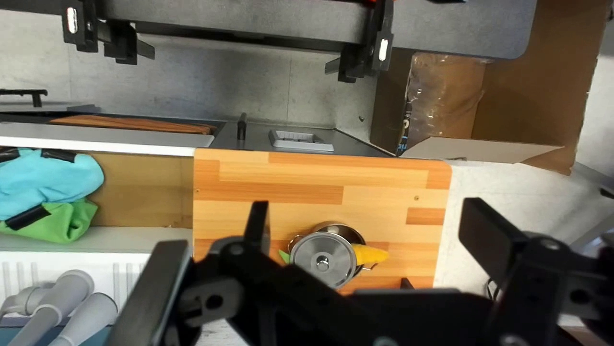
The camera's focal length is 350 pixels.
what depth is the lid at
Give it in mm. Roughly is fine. approx. 517 mm
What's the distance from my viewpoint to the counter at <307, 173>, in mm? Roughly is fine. approx. 535 mm
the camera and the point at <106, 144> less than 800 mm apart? yes
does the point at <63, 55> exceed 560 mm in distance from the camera yes
